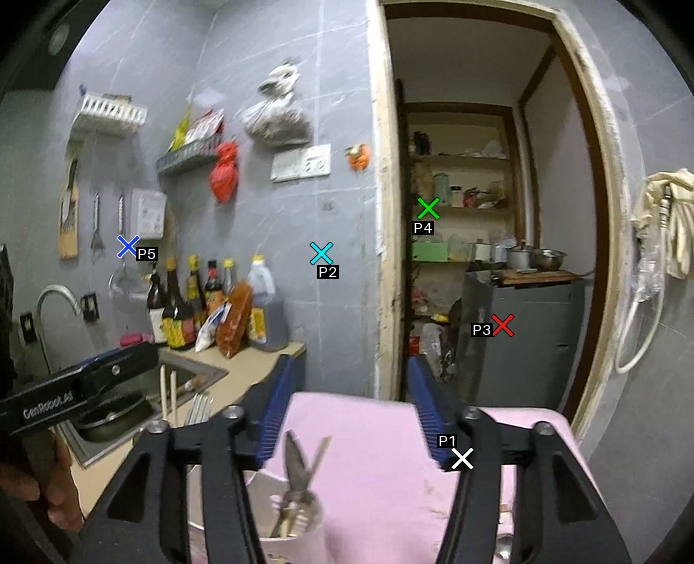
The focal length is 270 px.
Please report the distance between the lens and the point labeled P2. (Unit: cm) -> It's 69.2 cm away.
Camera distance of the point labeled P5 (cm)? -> That's 63.2 cm.
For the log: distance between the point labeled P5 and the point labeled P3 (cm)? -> Around 137.1 cm, point to point.
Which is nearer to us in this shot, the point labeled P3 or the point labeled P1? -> The point labeled P1.
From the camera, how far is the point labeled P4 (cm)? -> It's about 181.5 cm away.
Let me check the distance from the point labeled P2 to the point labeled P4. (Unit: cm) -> Roughly 139.2 cm.
